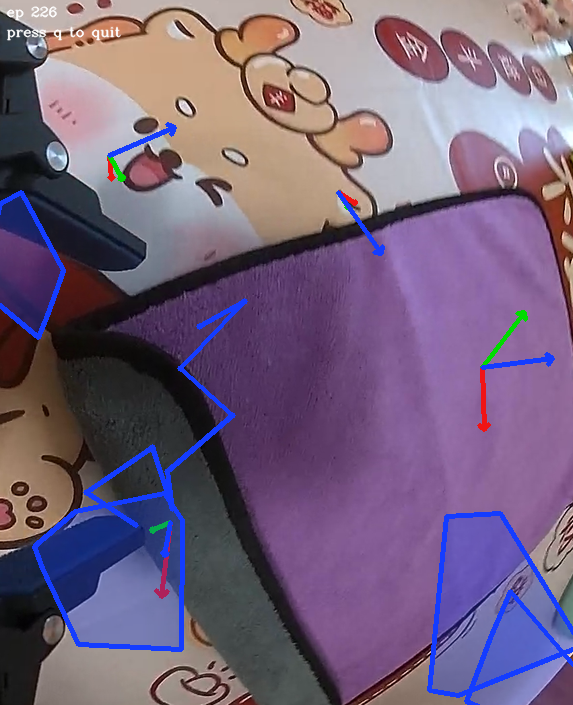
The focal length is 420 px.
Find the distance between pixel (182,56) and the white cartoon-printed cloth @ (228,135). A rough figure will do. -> Approximately 49 millimeters.
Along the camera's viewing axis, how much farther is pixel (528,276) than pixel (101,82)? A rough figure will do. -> Approximately 113 millimeters.
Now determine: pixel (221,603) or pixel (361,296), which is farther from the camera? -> Pixel (361,296).
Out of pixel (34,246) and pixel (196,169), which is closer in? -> Pixel (34,246).
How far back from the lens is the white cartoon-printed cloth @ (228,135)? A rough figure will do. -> Approximately 163 millimeters.
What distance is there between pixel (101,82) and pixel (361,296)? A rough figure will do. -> Approximately 153 millimeters.
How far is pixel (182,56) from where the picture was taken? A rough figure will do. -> Approximately 152 millimeters.
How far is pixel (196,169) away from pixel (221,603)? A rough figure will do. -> Approximately 185 millimeters.
